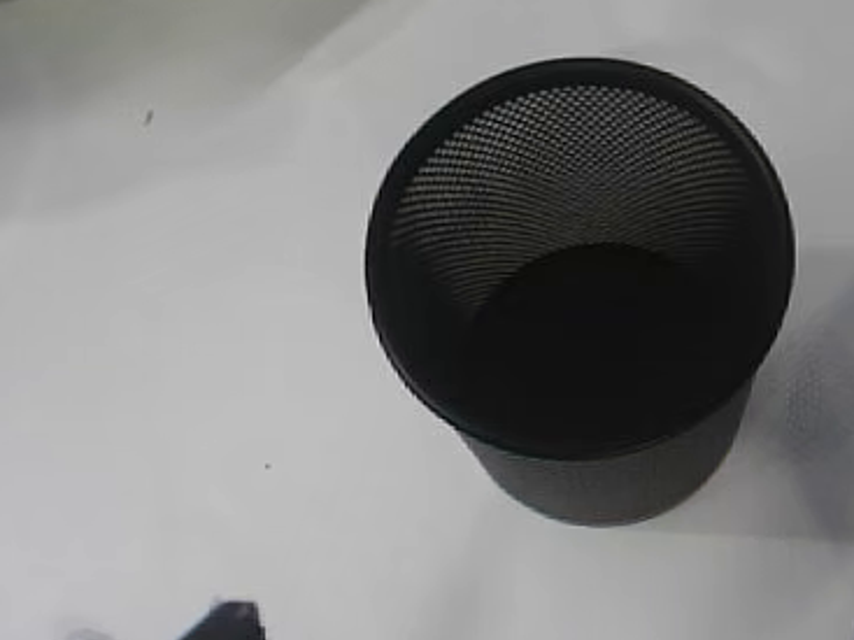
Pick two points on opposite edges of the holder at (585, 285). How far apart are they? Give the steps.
Actual size ~ 8.2 cm
Edge pixels: (445, 421), (743, 123)
Size in pixels = sqrt((743 - 445)**2 + (421 - 123)**2) = 421 px
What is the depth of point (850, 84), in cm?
33.8
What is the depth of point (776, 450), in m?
0.311
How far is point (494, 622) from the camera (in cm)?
30.5
